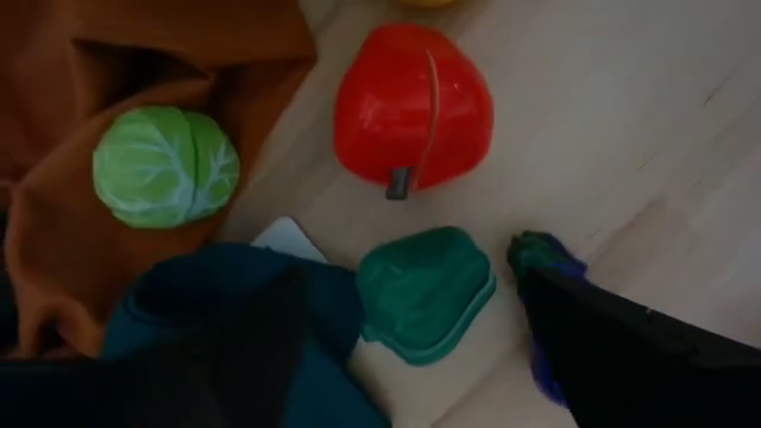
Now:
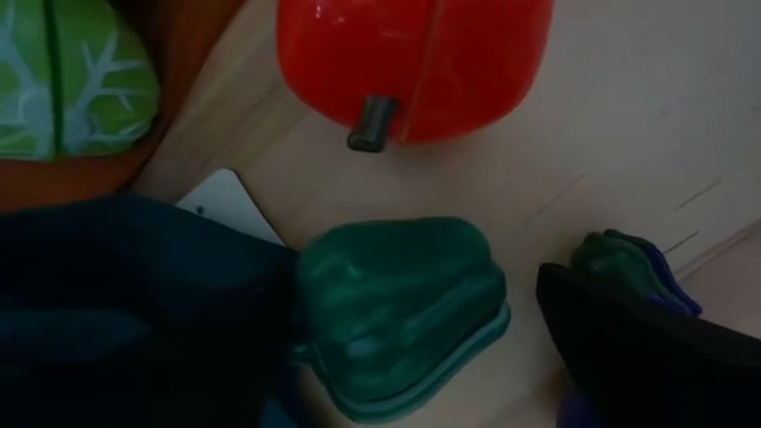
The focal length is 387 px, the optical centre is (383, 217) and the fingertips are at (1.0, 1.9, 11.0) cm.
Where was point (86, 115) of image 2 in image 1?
[207, 194]
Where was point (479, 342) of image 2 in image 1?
[479, 302]
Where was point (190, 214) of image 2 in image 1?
[267, 250]
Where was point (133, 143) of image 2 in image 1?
[221, 206]
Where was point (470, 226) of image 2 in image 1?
[461, 230]
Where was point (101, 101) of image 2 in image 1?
[216, 183]
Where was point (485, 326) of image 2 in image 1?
[480, 290]
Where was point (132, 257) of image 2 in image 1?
[227, 285]
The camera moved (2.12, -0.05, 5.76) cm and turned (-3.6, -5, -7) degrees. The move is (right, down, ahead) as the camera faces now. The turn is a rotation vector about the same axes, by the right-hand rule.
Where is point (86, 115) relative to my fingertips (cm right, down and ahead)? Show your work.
Same point in image 1: (207, 194)
Lens distortion: small
Corrected for the turn = (207, 194) rotated by (3.6, 5, 7) degrees = (251, 152)
Parallax in x = 251 - 86 = 165 px
Pixels from centre = 251 - 383 = -132 px
Depth = (focal length * move right - pixels from centre * move ahead) / parallax = (387 * 2.12 - (-132) * 5.76) / 165 = (820.44 - (-760.32)) / 165 = 1580.76 / 165 = 9.6 cm
Right of the camera ~ -7.5 cm
Down from the camera ~ -2.6 cm
From the fingertips = (right, down, depth) - fingertips = (-7.5, -2.6, 9.6) - (1.0, 1.9, 11.0) = (-8.5, -4.5, -1.4) cm
If I closed now, would that point be between the fingertips? no
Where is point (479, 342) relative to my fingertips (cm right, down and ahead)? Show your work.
Same point in image 1: (479, 302)
Lens distortion: small
Corrected for the turn = (479, 302) rotated by (3.6, 5, 7) degrees = (504, 292)
Parallax in y = 292 - 342 = -50 px
Pixels from centre = 292 - 217 = 75 px
Depth = (focal length * move down - pixels from centre * move ahead) / parallax = (387 * (-0.05) - 75 * 5.76) / (-50) = (-19.35 - 432) / (-50) = -451.35 / (-50) = 9.0 cm
Right of the camera = (x - centre x) * depth / focal length = (479 - 383) * 9.0 / 387 = 2.2 cm
Down from the camera = (y - centre y) * depth / focal length = (342 - 217) * 9.0 / 387 = 2.9 cm
From the fingertips = (right, down, depth) - fingertips = (2.2, 2.9, 9.0) - (1.0, 1.9, 11.0) = (1.2, 1.0, -2.0) cm
If I closed now, would that point be between the fingertips? yes
